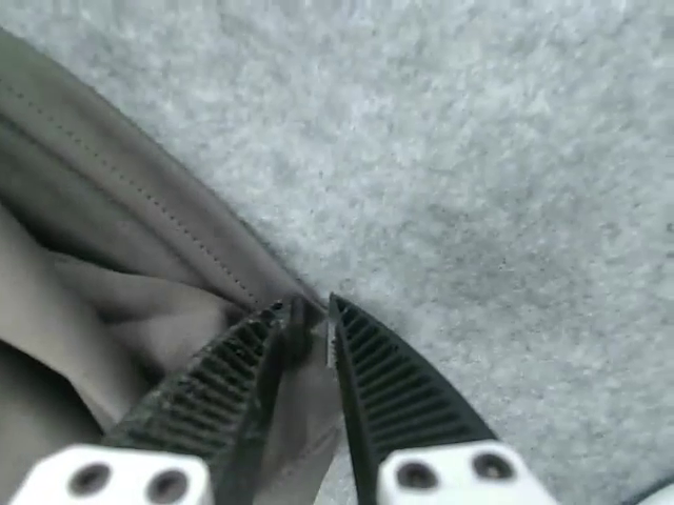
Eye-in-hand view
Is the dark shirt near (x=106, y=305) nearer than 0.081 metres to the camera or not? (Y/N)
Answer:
N
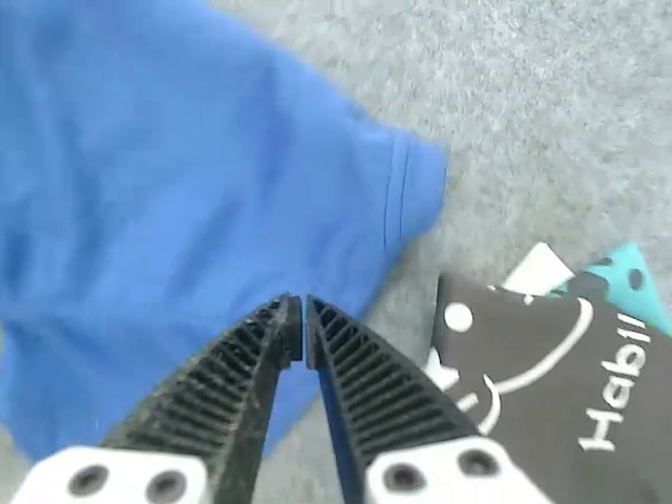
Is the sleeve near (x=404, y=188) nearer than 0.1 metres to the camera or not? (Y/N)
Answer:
N
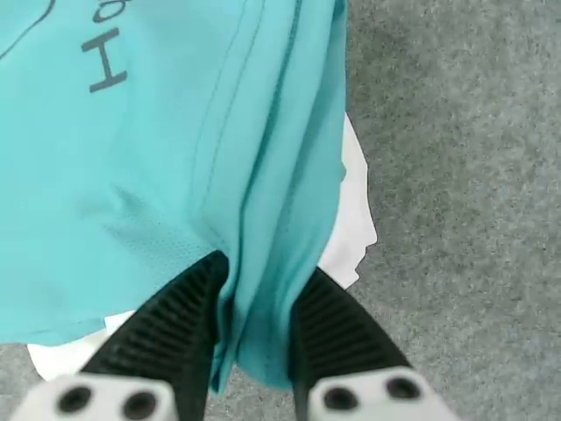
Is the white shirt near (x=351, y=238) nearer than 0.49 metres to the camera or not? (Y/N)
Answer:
Y
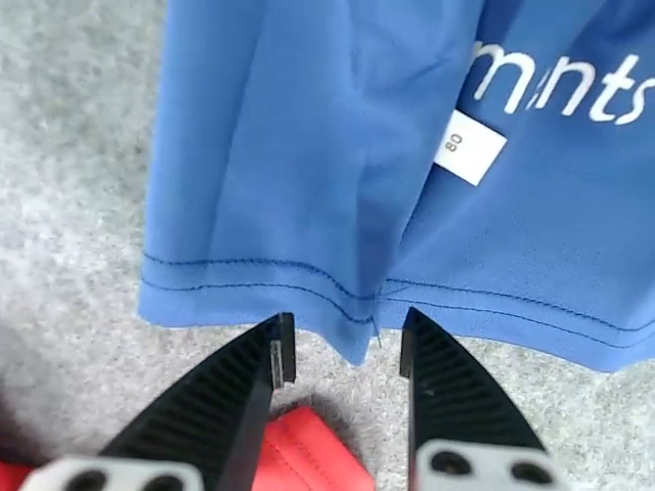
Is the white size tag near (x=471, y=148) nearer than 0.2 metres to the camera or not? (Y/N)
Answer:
Y
